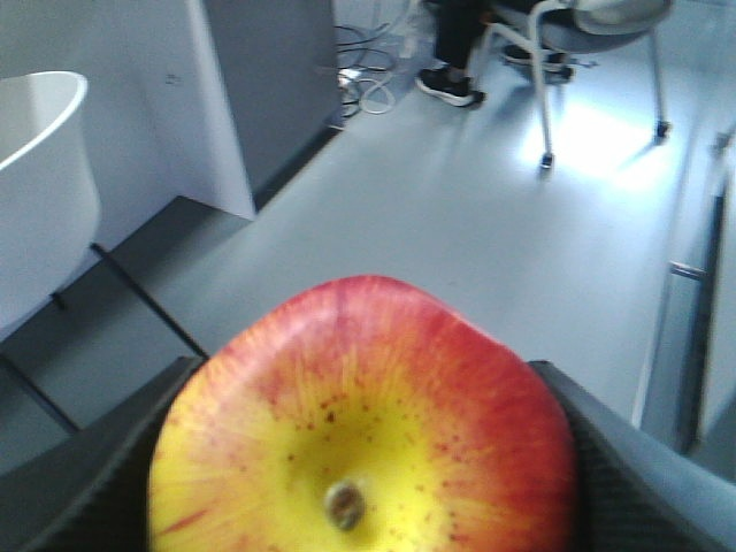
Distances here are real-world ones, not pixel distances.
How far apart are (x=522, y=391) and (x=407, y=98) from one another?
242.7 centimetres

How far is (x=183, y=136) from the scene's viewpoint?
5.737ft

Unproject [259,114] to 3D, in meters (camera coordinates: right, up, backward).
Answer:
(-0.328, 0.443, -1.742)

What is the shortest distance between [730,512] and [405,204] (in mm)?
1848

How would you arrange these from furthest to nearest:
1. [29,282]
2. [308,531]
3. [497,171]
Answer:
[497,171]
[29,282]
[308,531]

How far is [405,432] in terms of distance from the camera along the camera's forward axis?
0.088 m

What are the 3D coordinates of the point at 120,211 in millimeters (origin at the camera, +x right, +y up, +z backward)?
(-759, 148, -1762)

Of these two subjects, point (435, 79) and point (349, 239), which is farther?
point (435, 79)

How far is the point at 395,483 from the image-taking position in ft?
0.281

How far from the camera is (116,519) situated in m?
0.078

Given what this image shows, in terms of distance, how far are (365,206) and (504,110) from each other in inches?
31.94

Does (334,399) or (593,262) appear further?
(593,262)

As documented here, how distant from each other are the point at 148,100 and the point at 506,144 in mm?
1251

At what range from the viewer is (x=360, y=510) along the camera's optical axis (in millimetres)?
84

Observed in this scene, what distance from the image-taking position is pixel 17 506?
70 millimetres

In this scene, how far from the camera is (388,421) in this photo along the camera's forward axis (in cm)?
8.9

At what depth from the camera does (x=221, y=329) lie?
1.539 metres

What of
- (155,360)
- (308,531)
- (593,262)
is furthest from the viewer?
(593,262)

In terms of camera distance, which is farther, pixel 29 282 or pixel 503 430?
pixel 29 282

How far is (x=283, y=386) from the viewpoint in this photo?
3.58 inches

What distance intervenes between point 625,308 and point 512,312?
0.985 ft

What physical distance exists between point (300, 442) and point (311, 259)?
1.644 m

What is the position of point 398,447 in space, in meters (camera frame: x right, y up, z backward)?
(0.005, -0.029, -0.088)
